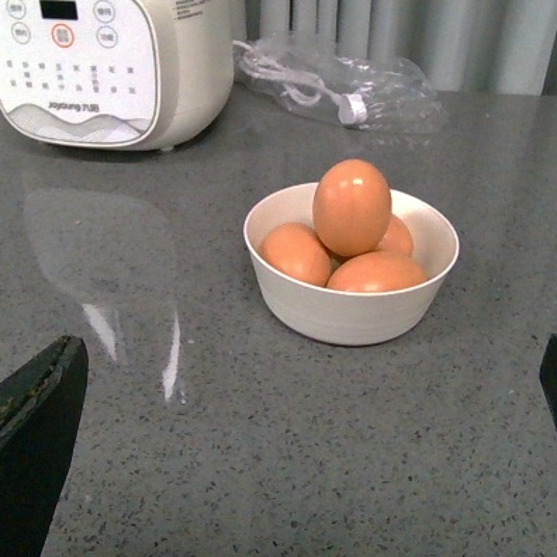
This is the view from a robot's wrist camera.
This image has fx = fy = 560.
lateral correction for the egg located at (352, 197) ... right: 4.0 centimeters
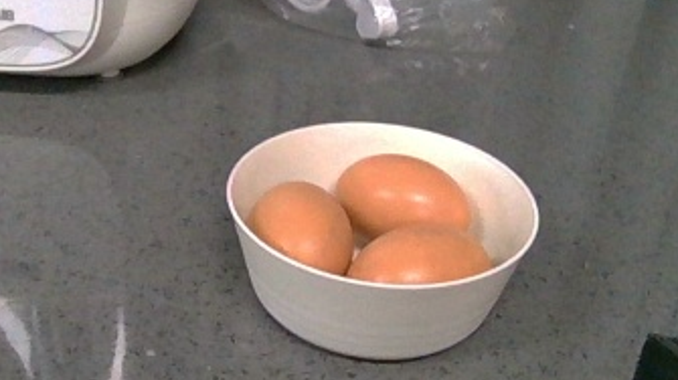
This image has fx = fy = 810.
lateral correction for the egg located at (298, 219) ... right: 1.9 centimeters
